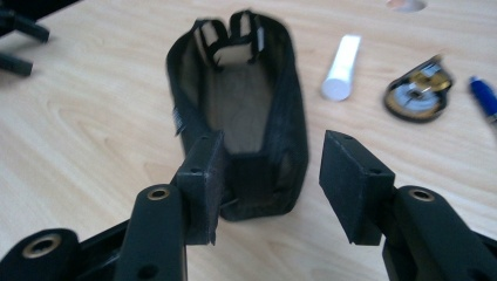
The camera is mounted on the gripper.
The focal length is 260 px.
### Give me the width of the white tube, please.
0.022 m.

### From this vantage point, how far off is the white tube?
0.246 m.

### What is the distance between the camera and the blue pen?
0.225 m.

